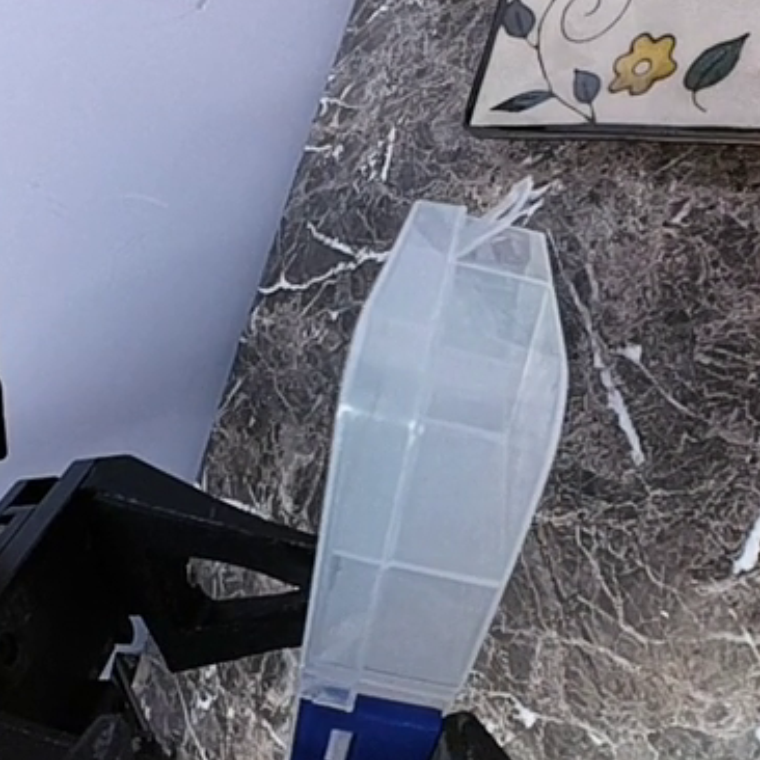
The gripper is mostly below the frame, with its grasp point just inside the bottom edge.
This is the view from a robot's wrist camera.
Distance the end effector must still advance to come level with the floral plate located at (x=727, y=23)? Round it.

About 19 cm, forward only.

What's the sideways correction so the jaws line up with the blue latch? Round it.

Probably 1 cm right.

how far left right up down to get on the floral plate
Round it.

Needs 17 cm right and 12 cm up to point at the floral plate.

